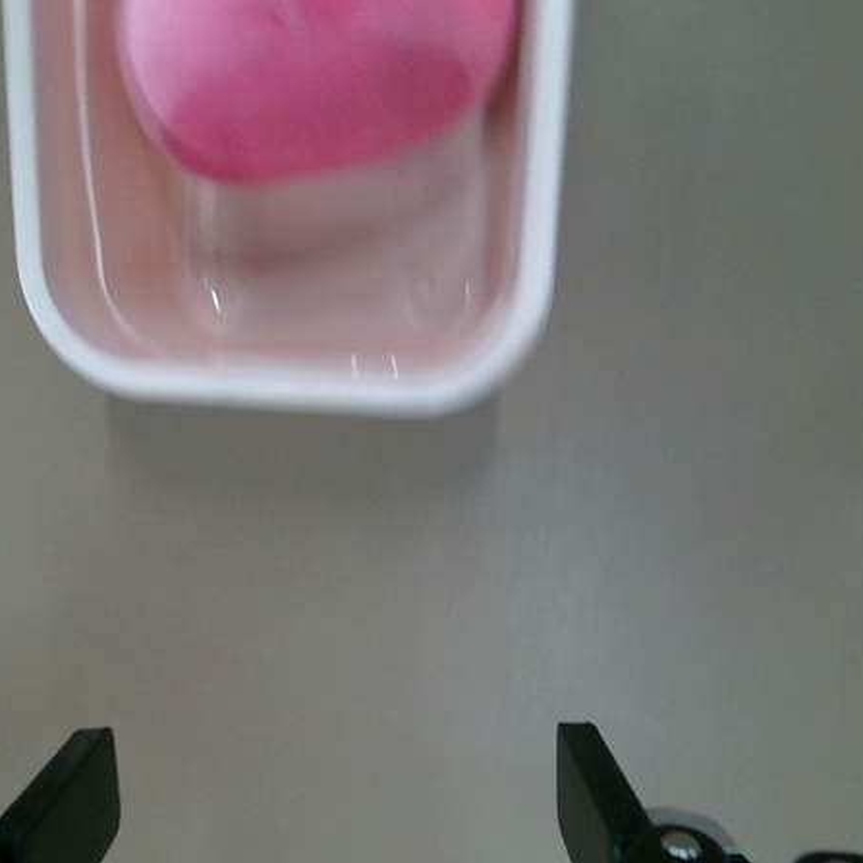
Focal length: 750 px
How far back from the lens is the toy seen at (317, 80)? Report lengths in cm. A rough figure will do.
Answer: 33 centimeters
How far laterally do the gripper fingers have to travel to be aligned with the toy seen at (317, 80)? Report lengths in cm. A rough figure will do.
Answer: Left 2 centimeters
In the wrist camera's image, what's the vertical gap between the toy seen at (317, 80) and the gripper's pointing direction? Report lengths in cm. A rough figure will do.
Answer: Up 21 centimeters
